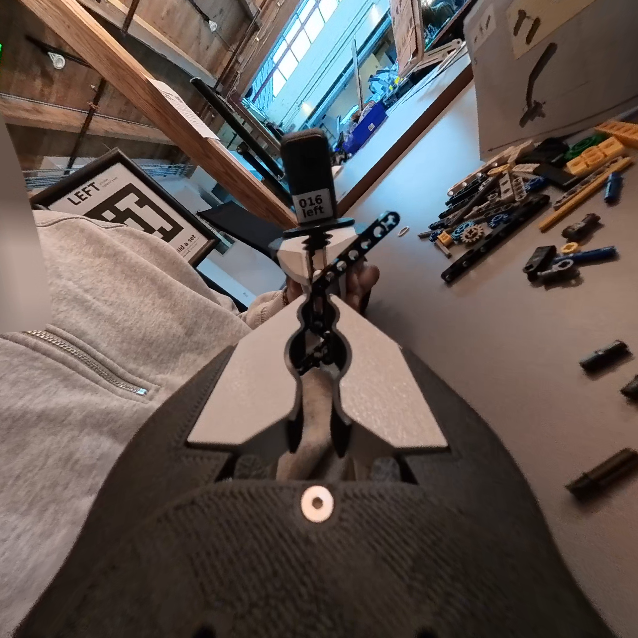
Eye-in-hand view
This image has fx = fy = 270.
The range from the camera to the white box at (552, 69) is 20.3 cm.
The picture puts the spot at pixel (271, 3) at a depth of 441.9 cm.
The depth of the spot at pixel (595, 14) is 16.8 cm.
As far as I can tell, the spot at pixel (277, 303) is 33.5 cm from the camera.
